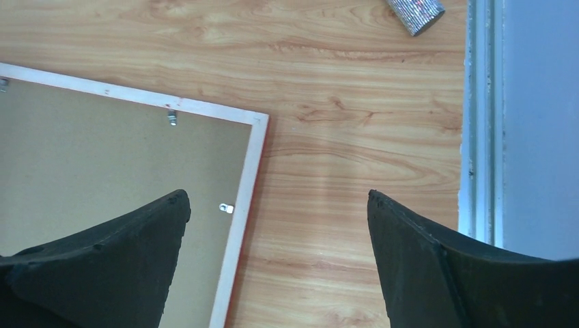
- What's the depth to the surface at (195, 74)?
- 34.8 centimetres.
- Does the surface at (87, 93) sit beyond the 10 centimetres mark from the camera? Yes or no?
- Yes.
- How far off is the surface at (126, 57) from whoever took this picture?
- 35.5 centimetres.
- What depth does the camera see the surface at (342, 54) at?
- 33.9 centimetres.
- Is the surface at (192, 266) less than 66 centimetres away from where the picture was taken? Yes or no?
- Yes.
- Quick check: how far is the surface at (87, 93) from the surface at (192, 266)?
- 24.1 centimetres.
